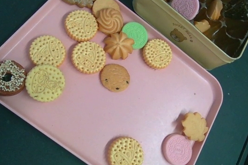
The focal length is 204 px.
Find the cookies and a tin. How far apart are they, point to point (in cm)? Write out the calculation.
Cookies: at (88, 57), depth ~ 28.3 cm
Tin: at (175, 30), depth ~ 31.4 cm
Gap in the image plane ~ 13.8 cm
Depth gap = 31.4 - 28.3 = 3.1 cm
Straight-line distance = sqrt(gap in the image plane**2 + depth gap**2) = sqrt(13.8**2 + 3.1**2) = 14.1 cm
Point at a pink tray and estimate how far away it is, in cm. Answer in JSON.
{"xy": [100, 122], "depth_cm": 27.8}
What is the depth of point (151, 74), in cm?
31.6
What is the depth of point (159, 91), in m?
0.313
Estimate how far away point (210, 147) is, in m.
0.318
